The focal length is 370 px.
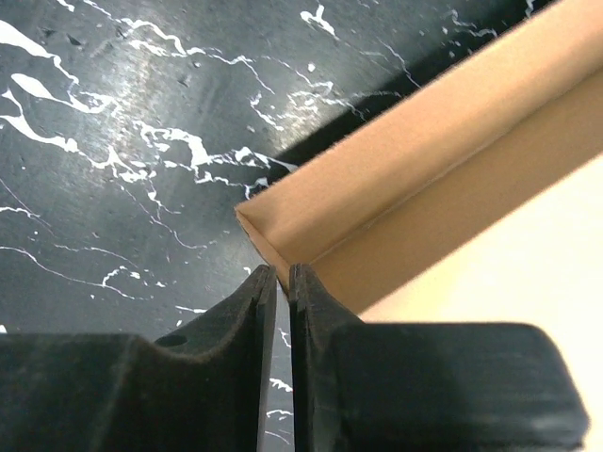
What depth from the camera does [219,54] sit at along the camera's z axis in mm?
163

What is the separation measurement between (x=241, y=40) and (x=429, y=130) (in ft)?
0.317

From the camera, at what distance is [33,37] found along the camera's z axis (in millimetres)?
151

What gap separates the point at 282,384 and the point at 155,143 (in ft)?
0.522

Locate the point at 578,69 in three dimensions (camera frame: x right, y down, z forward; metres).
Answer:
(0.141, -0.081, 0.186)

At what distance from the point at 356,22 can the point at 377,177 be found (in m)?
0.071

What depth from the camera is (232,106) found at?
171 mm

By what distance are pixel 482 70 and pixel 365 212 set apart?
0.282 ft

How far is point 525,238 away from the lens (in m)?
0.180

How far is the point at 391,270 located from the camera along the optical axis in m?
0.181

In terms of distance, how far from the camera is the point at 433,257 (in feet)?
0.592

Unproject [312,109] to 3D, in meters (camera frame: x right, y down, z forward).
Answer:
(0.005, -0.057, 0.176)

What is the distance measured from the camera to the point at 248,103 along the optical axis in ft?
0.562

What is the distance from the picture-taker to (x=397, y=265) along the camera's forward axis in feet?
0.597

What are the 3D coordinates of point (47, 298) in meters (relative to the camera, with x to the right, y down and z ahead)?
(-0.132, 0.036, 0.190)

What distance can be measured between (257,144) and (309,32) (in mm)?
55

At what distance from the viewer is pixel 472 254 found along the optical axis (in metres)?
0.180

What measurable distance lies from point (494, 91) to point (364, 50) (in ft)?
0.221

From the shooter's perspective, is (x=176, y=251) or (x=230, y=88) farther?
(x=176, y=251)
